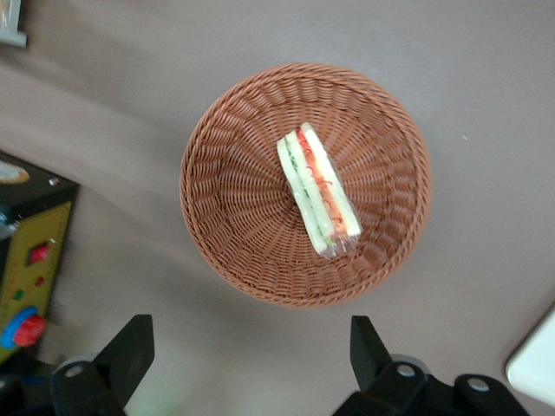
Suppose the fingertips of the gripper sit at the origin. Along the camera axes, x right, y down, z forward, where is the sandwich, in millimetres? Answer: 52, -72, 186
